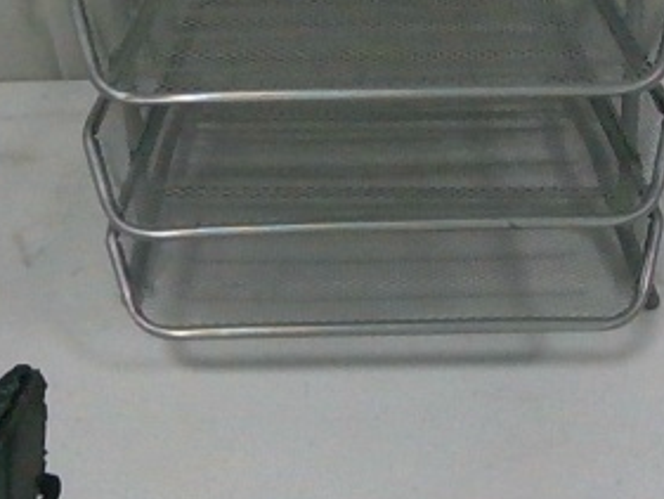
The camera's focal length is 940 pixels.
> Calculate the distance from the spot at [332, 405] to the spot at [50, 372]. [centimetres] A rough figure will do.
15 centimeters.
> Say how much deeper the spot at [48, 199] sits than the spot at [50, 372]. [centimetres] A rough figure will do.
13 centimeters.
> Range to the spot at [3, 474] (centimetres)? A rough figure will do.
9 centimeters.
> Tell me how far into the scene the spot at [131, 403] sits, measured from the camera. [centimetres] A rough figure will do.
48 centimeters.
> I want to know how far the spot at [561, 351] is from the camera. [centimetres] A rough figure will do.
50 centimeters.
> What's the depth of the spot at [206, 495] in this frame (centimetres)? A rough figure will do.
43 centimeters.
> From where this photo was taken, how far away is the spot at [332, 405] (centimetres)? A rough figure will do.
47 centimeters.
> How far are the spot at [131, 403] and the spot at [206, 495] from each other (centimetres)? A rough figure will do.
7 centimeters.
